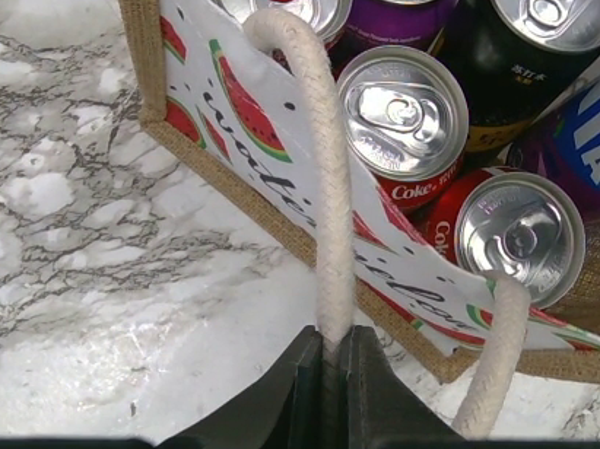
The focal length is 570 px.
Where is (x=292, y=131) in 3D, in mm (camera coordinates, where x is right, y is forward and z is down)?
(-2, 190, -30)

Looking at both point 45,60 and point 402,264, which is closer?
point 402,264

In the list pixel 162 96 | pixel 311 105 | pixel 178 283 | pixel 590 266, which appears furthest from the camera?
pixel 178 283

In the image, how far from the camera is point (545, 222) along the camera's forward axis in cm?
21.2

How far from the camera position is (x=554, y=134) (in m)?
0.23

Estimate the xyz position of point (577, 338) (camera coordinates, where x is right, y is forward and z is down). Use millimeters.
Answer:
(90, 175, 37)

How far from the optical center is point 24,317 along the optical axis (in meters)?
0.29

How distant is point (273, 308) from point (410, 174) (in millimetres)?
129

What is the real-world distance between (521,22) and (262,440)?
177 millimetres

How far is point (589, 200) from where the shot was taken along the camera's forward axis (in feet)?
0.71

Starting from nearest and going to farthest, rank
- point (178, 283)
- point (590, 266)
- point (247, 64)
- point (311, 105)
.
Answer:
point (311, 105) → point (247, 64) → point (590, 266) → point (178, 283)

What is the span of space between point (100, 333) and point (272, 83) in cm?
17.8

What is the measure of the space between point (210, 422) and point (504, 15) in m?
0.17

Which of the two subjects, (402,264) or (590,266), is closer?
(402,264)

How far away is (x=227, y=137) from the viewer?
0.25 metres

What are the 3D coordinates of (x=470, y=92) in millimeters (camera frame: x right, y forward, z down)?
(67, 222, -52)

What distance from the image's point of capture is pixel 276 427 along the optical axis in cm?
8.0

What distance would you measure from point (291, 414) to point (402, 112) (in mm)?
150

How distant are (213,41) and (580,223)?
5.81 inches

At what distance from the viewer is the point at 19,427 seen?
0.28 meters

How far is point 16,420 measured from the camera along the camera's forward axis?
0.921ft

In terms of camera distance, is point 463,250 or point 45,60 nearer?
point 463,250

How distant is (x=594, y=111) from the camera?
7.96 inches
